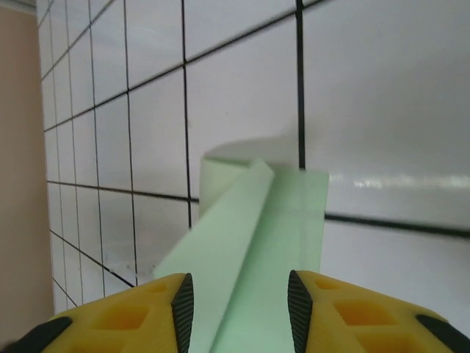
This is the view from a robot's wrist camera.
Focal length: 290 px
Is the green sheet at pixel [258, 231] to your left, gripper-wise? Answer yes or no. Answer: No
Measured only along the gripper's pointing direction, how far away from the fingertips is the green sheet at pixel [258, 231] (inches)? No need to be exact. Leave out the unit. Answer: 3
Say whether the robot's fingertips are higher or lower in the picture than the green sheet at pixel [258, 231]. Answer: Lower
